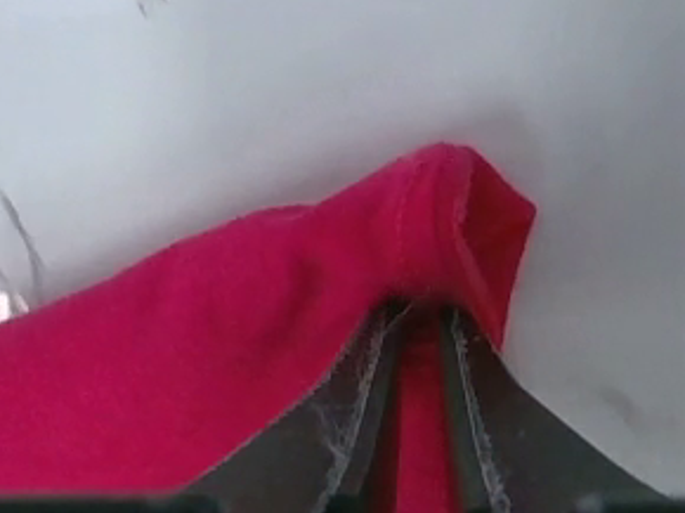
[request] Measure the surface at (x=251, y=169) to the surface at (x=305, y=10), straight line. Measure in mm.
[reply] 29 mm
[request] Say how far the surface at (x=312, y=88) is from the surface at (x=17, y=147).
1. 58 mm
2. 118 mm
3. 237 mm
[reply] 1. 58 mm
[request] So how far away from us is the surface at (x=322, y=393) in this picture?
1. 50 mm
2. 109 mm
[reply] 2. 109 mm
[request] Please report the distance between the lens and the surface at (x=251, y=169).
1. 162 mm
2. 236 mm
[reply] 1. 162 mm
[request] Tell me the distance between the camera and the surface at (x=17, y=147).
1. 69 mm
2. 175 mm
3. 110 mm
[reply] 2. 175 mm
[request] Length of the straight line joining the surface at (x=322, y=393) and the surface at (x=601, y=478)?
1. 17 mm
2. 37 mm
[reply] 2. 37 mm
[request] What's the camera depth reading for the surface at (x=381, y=173)?
1. 70 mm
2. 149 mm
[reply] 2. 149 mm
[request] In this image, which is closer: the surface at (x=305, y=10) or the surface at (x=601, y=478)?
1. the surface at (x=601, y=478)
2. the surface at (x=305, y=10)
[reply] 1. the surface at (x=601, y=478)
